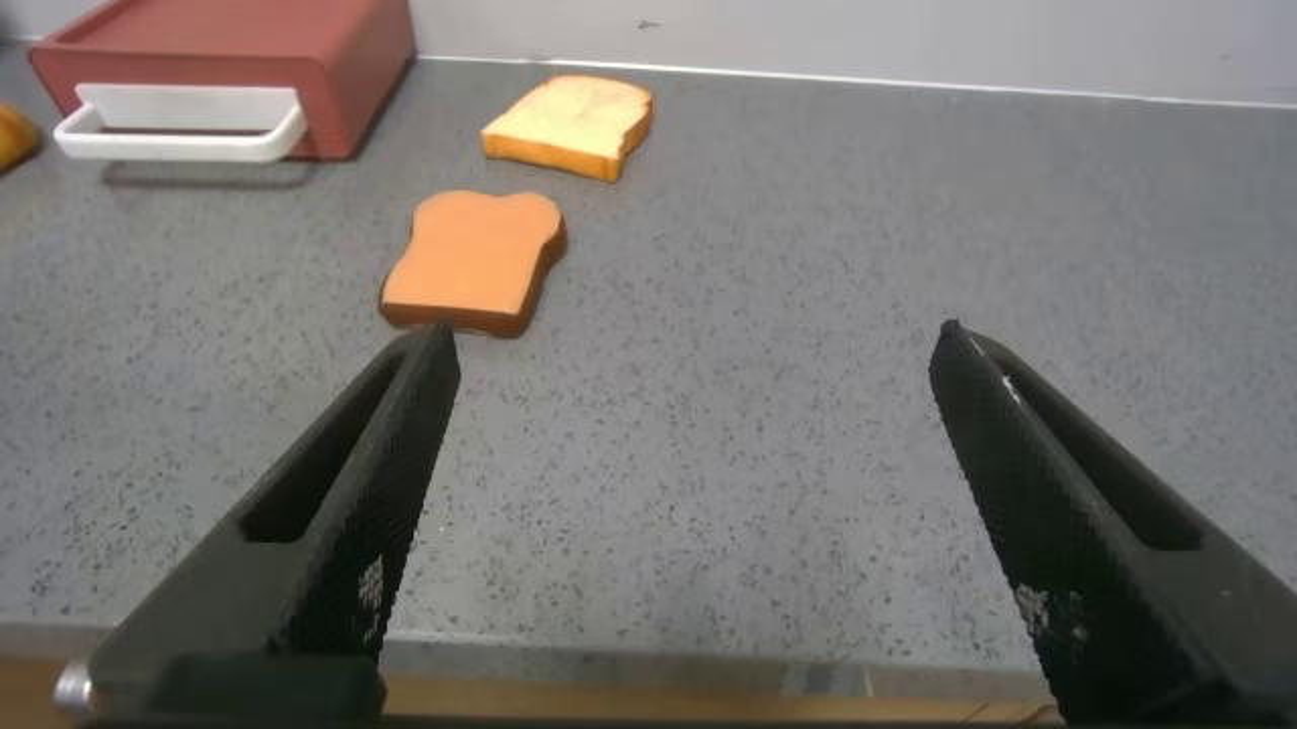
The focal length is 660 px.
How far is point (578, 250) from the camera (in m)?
0.38
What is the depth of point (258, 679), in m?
0.06
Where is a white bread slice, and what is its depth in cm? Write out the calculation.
Location: (574, 124)
Edge pixels: (510, 109), (643, 137)
Size in the image = sqrt((643 - 510)**2 + (137 - 109)**2) = 136 px
Physical size ~ 9.5 cm
Distance = focal length * physical size / size in the image = 660 * 9.5 / 136 = 46.1 cm
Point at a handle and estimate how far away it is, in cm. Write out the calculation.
Location: (191, 110)
Edge pixels: (64, 120), (307, 126)
Size in the image = sqrt((307 - 64)**2 + (126 - 120)**2) = 243 px
Physical size ~ 14.4 cm
Distance = focal length * physical size / size in the image = 660 * 14.4 / 243 = 39.1 cm
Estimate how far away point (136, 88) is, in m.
0.40
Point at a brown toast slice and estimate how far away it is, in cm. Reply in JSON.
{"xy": [489, 239], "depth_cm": 36.0}
